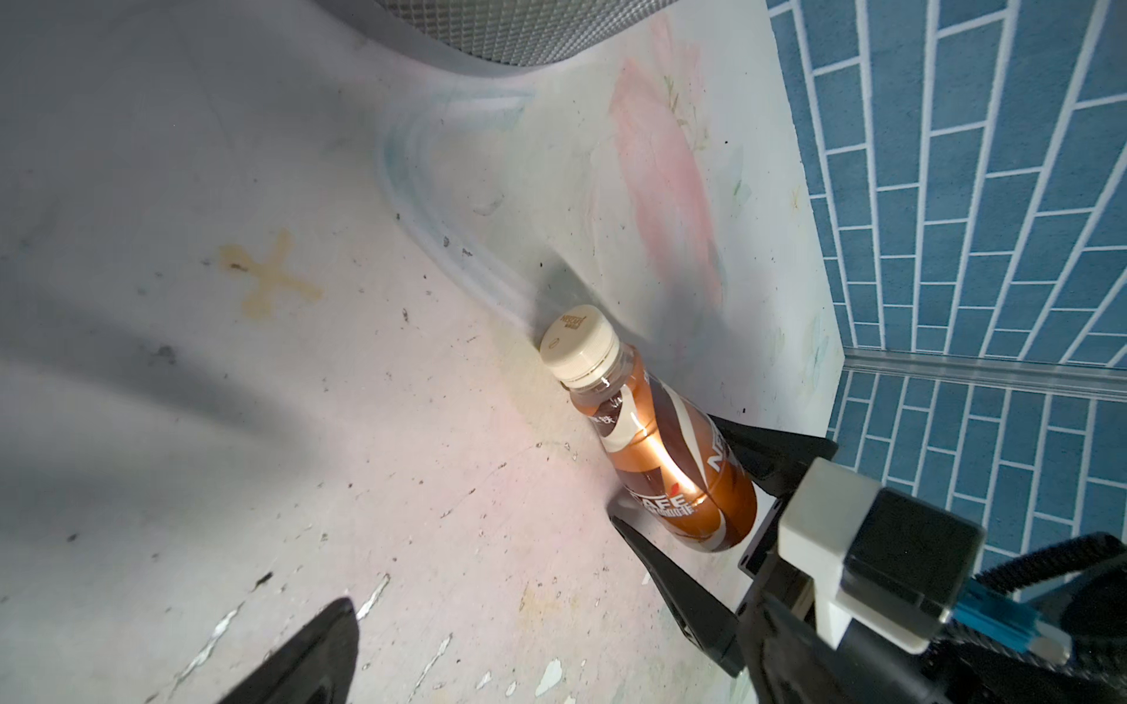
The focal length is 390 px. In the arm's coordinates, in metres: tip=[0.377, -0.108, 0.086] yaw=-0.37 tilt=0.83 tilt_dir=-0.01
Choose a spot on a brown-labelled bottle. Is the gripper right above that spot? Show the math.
Brown-labelled bottle: at (671, 456)
Where the gripper would land: (398, 503)
Offset right in the picture ≈ 0.110 m
Offset up in the picture ≈ 0.000 m
Picture right, in the arm's axes = (cos(yaw), sin(yaw)) = (cos(-0.37), sin(-0.37)) = (0.932, -0.362)
Picture up, in the arm's axes = (-sin(yaw), cos(yaw)) = (0.362, 0.932)
Move = offset right * picture right + offset up * picture up = 0.110 * (0.932, -0.362) + 0.000 * (0.362, 0.932) = (0.103, -0.040) m
Goal = tip + move = (0.377, -0.108) + (0.103, -0.040) = (0.480, -0.148) m
Length of the move = sqrt(0.103^2 + (-0.040)^2) = 0.110 m
Lined up (within 0.02 m)? 0.110 >= 0.02, so no
